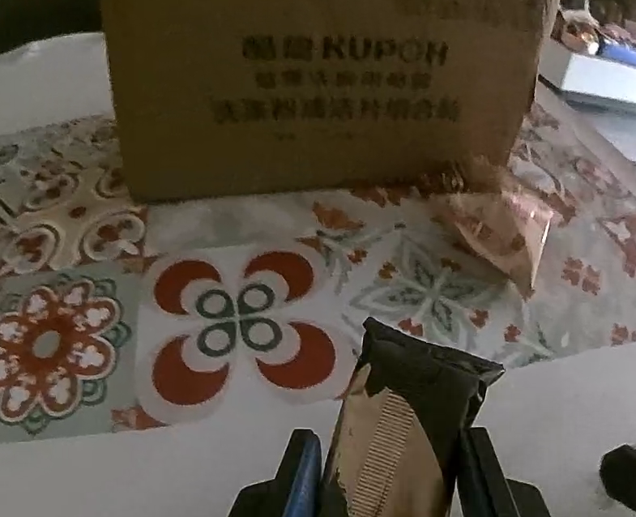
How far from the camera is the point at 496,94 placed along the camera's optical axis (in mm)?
255

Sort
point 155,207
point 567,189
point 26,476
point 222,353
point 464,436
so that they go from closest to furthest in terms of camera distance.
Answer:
1. point 464,436
2. point 26,476
3. point 222,353
4. point 155,207
5. point 567,189

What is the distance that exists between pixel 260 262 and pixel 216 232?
1.31 inches

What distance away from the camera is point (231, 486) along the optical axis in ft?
0.514

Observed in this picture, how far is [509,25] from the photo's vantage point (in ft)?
0.740

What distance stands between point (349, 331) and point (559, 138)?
27.7 cm

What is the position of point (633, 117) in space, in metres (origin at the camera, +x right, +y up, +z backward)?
(1.709, 0.841, -2.293)

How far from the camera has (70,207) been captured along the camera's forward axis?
275mm

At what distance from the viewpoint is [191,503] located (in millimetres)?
151

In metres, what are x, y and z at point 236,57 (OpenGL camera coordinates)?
(-0.040, 0.096, -0.222)

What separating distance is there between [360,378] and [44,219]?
0.233m

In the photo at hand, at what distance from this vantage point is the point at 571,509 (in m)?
0.148

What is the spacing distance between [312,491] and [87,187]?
0.257m

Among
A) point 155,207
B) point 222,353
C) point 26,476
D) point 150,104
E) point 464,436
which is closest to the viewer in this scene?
point 464,436

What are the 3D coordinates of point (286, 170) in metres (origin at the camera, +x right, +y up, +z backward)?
(-0.018, 0.049, -0.274)

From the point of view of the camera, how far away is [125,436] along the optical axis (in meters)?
0.169

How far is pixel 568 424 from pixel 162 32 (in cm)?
24.7

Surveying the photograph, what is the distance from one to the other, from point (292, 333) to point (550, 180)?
0.221 metres

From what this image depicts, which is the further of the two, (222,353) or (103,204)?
(103,204)

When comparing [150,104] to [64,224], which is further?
[64,224]

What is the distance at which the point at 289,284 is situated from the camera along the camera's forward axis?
9.08 inches

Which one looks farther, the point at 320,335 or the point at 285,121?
the point at 285,121

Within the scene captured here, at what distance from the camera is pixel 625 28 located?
1.993 m
